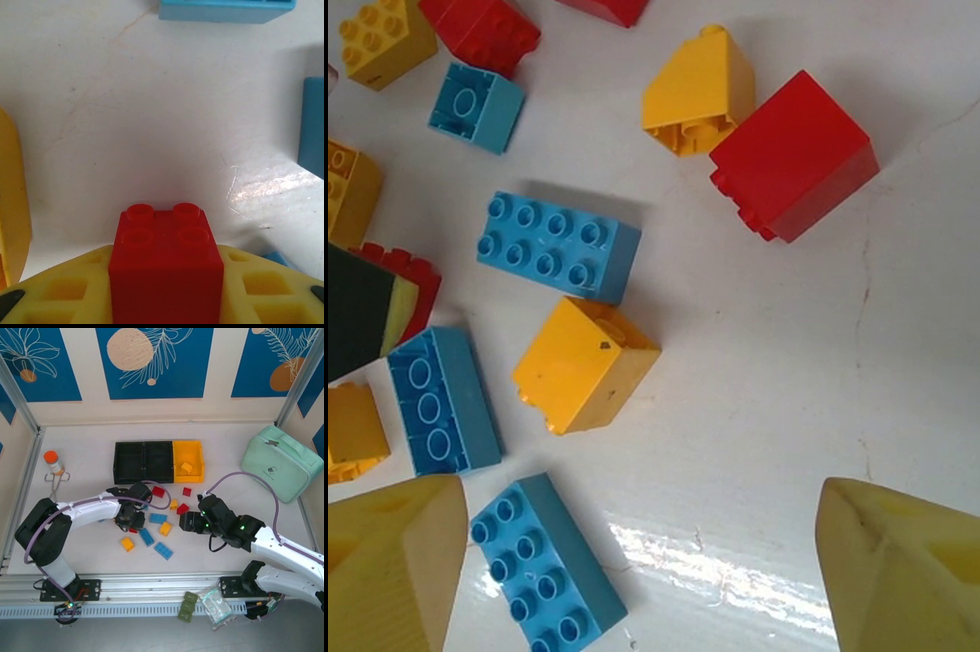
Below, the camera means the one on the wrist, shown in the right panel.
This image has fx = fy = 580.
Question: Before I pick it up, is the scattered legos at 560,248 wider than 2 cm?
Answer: yes

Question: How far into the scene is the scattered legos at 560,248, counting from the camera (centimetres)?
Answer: 22.6

